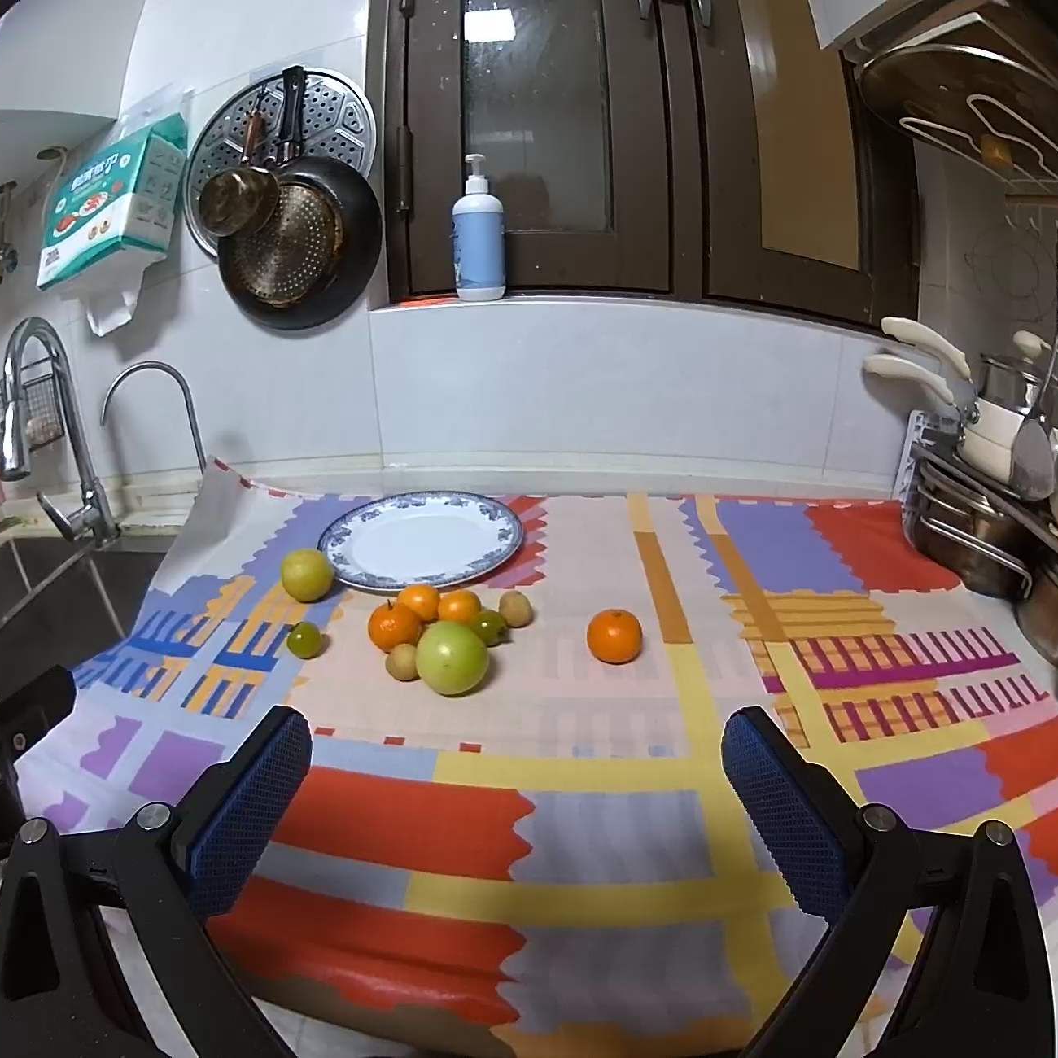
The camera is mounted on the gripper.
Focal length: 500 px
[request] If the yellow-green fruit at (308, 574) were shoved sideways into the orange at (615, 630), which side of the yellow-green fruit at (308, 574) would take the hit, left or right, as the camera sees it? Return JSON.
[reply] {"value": "right"}
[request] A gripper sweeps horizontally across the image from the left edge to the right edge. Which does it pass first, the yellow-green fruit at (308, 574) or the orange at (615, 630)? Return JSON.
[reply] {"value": "the yellow-green fruit"}
